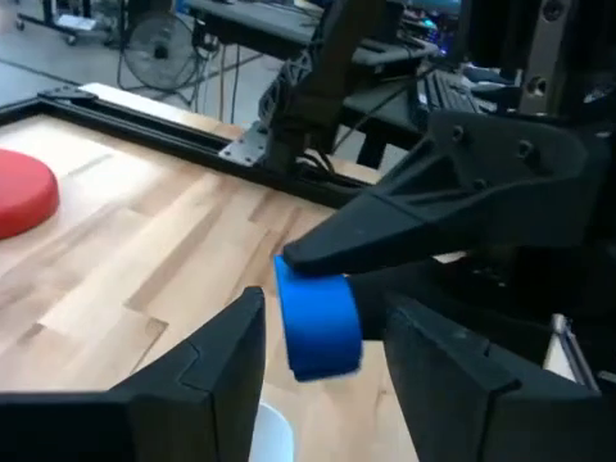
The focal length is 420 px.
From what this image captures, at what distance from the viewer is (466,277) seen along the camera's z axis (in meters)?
0.135

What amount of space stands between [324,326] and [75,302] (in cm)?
30.8

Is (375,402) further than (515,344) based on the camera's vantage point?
Yes

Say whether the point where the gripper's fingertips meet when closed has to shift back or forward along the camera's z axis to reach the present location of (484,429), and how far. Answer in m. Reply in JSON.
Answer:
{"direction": "back", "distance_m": 0.048}

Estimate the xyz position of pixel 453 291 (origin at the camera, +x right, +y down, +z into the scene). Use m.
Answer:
(0.045, 0.019, 0.131)

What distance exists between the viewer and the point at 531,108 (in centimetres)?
12.9

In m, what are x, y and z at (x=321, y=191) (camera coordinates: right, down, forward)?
(0.018, -0.054, 0.579)

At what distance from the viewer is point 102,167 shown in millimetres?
519

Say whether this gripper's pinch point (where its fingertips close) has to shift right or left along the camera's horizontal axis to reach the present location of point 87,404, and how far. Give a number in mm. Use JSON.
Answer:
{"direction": "left", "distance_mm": 23}

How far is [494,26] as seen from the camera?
5.62 inches

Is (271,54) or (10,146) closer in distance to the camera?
(10,146)

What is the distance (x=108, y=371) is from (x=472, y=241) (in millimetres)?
279

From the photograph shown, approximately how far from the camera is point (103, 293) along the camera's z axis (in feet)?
1.154

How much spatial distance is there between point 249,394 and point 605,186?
11.6 cm

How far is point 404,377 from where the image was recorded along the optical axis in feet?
0.298

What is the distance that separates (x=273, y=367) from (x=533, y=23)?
28.4 cm

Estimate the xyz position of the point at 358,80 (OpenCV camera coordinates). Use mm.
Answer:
(102, -307, 855)

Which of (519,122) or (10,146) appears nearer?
(519,122)

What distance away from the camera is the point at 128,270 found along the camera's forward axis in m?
0.382

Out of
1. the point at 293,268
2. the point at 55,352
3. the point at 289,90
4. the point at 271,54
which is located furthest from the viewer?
the point at 271,54

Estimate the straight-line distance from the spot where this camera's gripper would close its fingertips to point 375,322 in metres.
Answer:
0.021

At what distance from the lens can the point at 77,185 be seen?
1.549ft

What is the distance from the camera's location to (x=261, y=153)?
0.604 meters

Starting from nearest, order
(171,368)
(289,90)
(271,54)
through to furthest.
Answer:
(171,368)
(289,90)
(271,54)

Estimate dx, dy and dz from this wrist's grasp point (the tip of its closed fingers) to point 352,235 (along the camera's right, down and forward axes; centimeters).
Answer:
(0.8, -1.9, 0.7)

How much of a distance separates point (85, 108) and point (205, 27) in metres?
0.436

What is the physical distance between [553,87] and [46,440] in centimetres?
14.5
